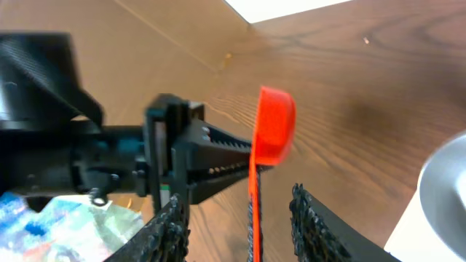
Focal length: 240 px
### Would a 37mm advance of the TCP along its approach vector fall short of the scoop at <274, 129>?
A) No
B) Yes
B

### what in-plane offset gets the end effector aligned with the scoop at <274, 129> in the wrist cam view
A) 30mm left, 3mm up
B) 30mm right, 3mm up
B

